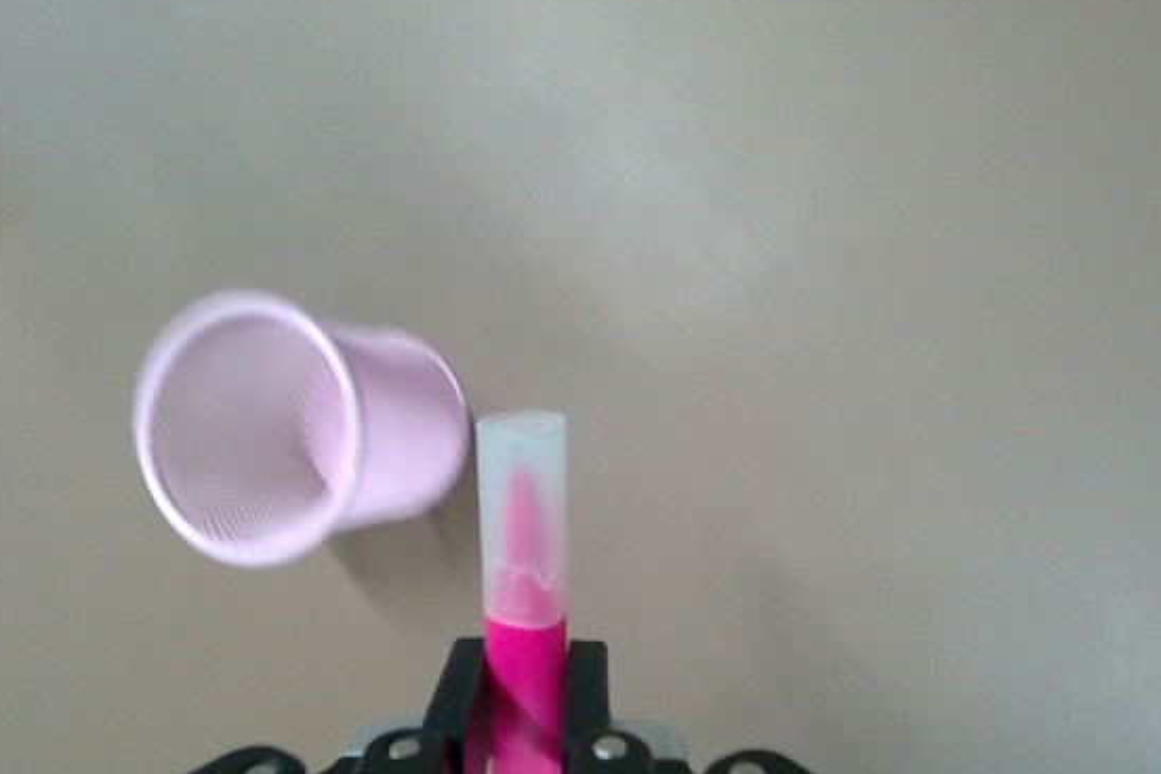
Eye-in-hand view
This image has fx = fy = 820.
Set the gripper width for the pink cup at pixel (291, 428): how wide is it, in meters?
0.086 metres.
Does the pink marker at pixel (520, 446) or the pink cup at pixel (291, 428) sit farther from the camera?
The pink cup.
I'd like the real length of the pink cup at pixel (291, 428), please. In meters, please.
0.123 metres.
